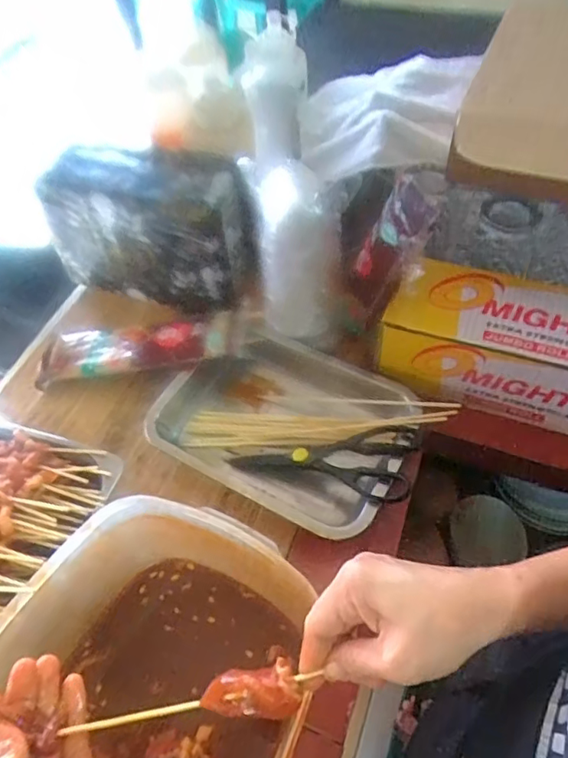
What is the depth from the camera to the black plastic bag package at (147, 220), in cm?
67.7
